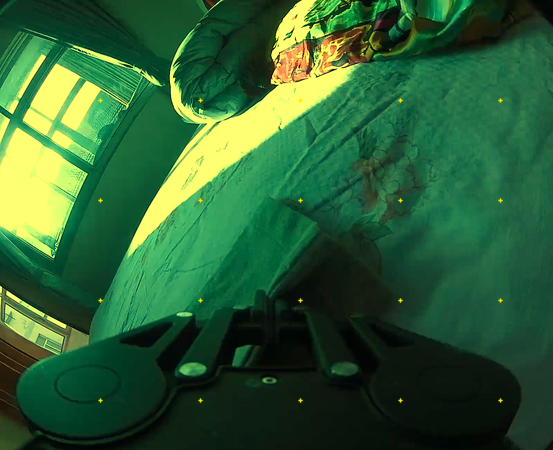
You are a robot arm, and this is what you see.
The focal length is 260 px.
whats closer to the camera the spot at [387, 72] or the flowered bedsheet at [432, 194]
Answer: the flowered bedsheet at [432, 194]
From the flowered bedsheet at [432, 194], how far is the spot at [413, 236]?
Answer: 31 millimetres
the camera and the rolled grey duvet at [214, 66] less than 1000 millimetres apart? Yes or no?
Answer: yes
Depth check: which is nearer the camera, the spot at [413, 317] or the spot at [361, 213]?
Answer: the spot at [413, 317]
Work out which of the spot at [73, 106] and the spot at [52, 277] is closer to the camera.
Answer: the spot at [52, 277]
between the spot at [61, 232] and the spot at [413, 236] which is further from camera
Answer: the spot at [61, 232]
